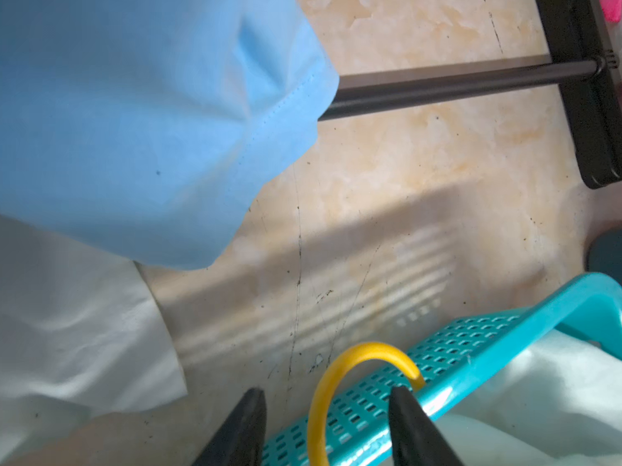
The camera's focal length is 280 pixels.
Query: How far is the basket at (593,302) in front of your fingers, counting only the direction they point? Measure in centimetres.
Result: 7.3 centimetres.
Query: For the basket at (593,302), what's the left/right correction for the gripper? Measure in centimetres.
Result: Right 16.1 centimetres.
